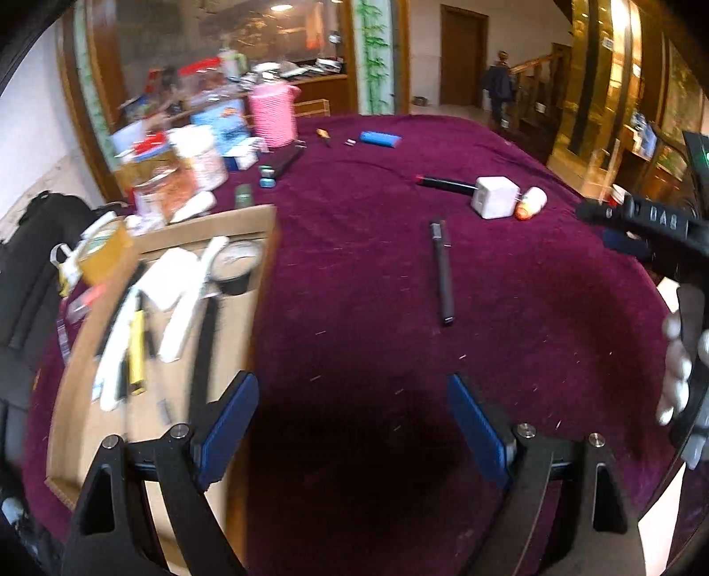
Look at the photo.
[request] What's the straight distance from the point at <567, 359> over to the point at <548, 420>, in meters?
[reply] 0.071
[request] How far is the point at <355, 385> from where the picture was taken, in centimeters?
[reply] 21.3
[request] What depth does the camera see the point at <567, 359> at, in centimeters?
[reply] 20.9
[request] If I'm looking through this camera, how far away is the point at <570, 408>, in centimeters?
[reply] 17.9
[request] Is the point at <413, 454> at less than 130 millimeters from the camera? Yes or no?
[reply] no
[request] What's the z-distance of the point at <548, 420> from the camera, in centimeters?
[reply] 17.7
